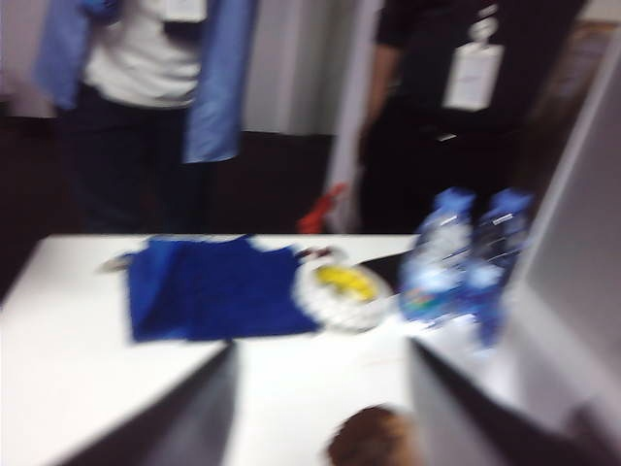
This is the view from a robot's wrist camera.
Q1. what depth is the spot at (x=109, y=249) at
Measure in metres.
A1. 0.589 metres.

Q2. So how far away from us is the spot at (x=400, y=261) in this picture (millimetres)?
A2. 639 millimetres.

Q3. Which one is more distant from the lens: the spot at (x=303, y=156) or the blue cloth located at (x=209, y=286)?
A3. The spot at (x=303, y=156).

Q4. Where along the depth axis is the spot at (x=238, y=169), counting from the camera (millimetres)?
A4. 2754 millimetres.

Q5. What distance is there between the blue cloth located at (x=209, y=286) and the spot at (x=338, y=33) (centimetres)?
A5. 304.8 centimetres.

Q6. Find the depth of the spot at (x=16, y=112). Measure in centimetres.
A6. 318.6 centimetres.

